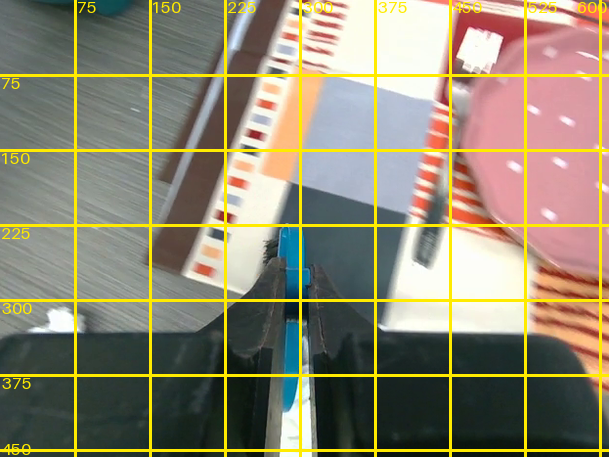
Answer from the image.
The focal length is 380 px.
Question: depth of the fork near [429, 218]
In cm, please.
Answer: 27.3 cm.

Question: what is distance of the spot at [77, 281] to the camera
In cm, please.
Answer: 27.6 cm.

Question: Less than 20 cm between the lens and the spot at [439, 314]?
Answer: No.

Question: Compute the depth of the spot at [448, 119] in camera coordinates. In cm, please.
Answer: 29.4 cm.

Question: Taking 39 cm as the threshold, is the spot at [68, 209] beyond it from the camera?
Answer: No.

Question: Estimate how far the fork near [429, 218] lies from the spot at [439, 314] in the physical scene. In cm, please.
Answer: 6.7 cm.

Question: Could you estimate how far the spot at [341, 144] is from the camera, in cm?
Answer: 29.4 cm.

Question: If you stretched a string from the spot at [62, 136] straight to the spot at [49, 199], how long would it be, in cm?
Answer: 5.4 cm.

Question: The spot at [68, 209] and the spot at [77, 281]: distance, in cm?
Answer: 5.7 cm.

